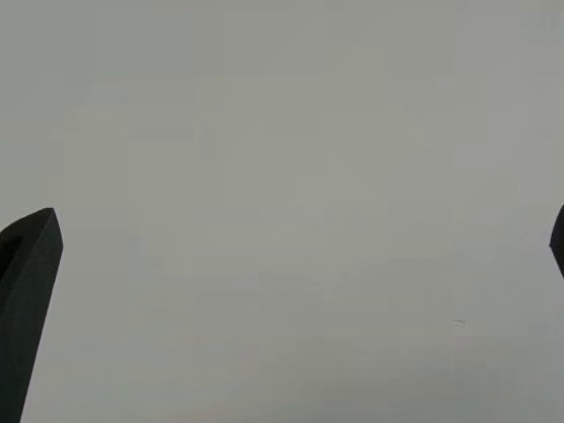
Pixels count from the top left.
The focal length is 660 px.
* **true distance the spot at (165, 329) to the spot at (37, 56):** 18 centimetres
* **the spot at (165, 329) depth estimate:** 37 centimetres
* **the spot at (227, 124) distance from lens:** 38 centimetres
